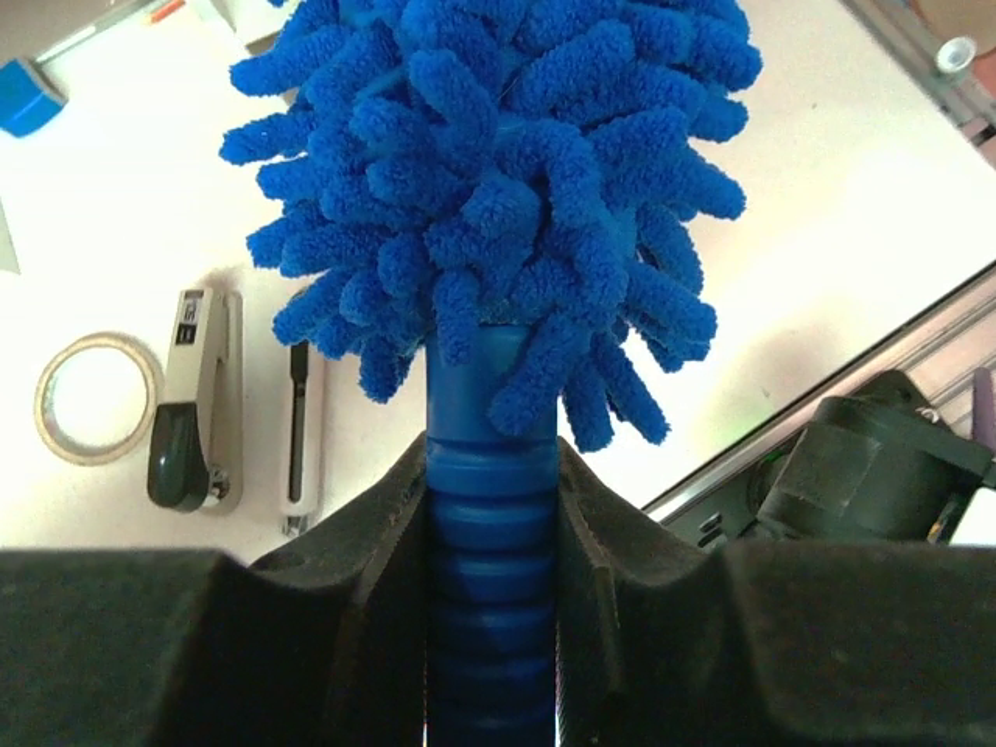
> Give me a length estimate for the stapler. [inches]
approximately 5.7in
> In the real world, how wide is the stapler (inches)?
approximately 2.1in
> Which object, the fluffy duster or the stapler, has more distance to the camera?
the stapler
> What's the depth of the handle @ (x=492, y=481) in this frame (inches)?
approximately 4.2in
